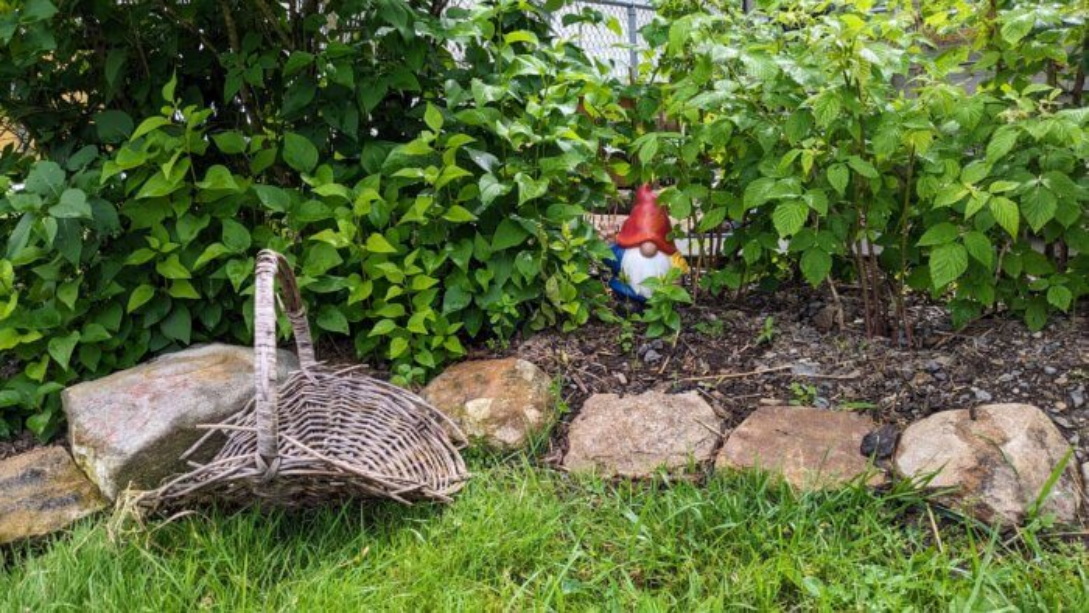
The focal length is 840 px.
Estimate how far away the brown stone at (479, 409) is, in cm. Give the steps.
Opposite edges: (421, 395), (554, 395)
Physical size: about 38.1 cm
Apparent size = 554 - 421 = 133 px
Distance from the camera = focal length * physical size / apparent size = 840 * 38.1 / 133 = 240.6 cm
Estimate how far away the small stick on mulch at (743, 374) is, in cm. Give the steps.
Opposite edges: (681, 381), (794, 367)
Physical size: about 33.2 cm
Apparent size = sqrt((794 - 681)^2 + (381 - 367)^2) = 114 px
Distance from the camera = focal length * physical size / apparent size = 840 * 33.2 / 114 = 244.6 cm
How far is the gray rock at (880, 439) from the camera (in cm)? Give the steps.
Opposite edges: (861, 441), (897, 441)
Physical size: about 8.7 cm
Apparent size = 897 - 861 = 36 px
Distance from the camera = focal length * physical size / apparent size = 840 * 8.7 / 36 = 203.0 cm
